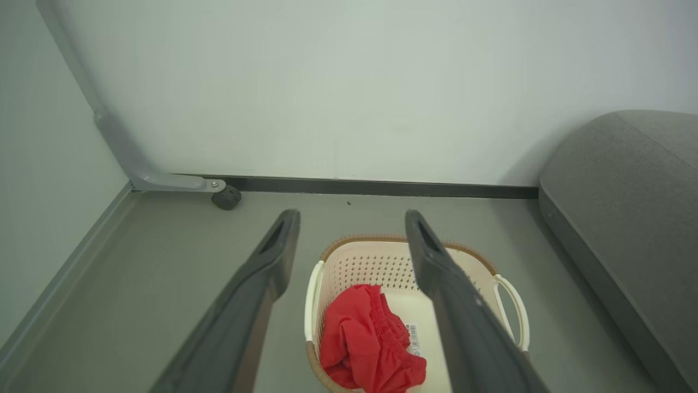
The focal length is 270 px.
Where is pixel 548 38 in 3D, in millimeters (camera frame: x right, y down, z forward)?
(367, -315, 467)

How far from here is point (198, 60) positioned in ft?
1.536

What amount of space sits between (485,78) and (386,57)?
0.675ft

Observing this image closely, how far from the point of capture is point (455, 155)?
652 millimetres

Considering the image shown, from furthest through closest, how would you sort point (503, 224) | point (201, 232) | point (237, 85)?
point (503, 224)
point (201, 232)
point (237, 85)

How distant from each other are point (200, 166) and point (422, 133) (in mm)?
532

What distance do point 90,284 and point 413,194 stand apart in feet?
2.423

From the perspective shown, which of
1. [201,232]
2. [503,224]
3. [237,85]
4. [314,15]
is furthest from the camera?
[503,224]

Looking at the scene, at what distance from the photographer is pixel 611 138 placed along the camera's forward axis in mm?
493

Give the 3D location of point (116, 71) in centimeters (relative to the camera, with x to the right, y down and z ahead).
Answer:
(-43.9, -25.6, 46.8)

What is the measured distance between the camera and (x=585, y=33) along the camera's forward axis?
460 mm

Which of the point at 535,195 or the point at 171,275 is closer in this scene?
the point at 171,275

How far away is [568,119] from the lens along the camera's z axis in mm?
588

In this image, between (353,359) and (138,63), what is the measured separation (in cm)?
62.9

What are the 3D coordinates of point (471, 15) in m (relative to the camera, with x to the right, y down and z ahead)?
(0.209, -0.333, 0.441)

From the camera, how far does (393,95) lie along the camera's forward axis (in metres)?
0.537

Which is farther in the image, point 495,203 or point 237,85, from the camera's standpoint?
point 495,203

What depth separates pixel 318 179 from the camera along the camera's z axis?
26.65 inches

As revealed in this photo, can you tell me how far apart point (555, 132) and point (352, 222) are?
529mm

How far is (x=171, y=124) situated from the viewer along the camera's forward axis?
55.1cm

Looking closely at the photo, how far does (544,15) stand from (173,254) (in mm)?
841

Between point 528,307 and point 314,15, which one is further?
point 528,307

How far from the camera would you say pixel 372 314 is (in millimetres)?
443
